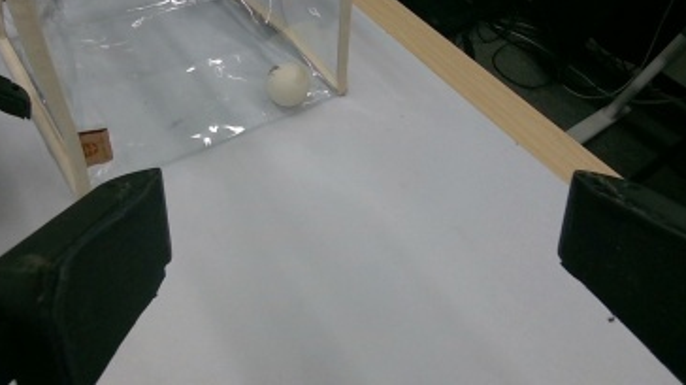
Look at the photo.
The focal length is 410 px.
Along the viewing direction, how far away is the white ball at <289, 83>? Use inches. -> It's 14.1 in away.
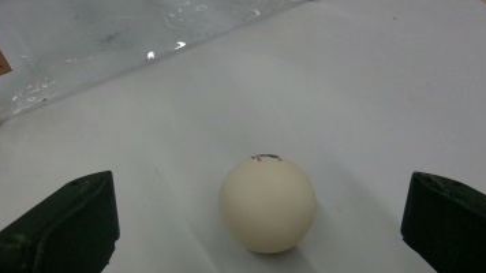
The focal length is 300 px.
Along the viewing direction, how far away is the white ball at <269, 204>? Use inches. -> It's 4.2 in away.
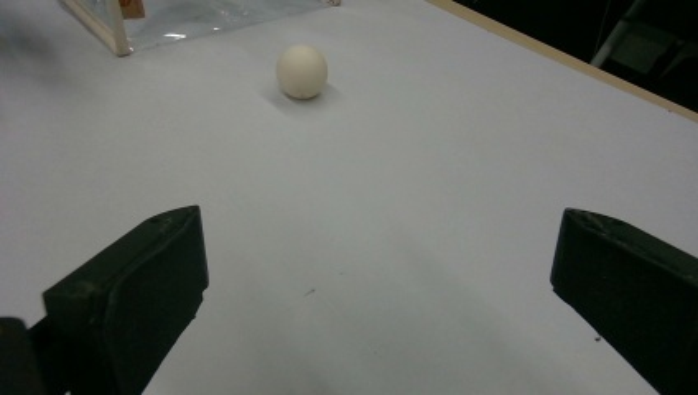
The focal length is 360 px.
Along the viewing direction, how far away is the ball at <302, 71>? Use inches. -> It's 10.3 in away.
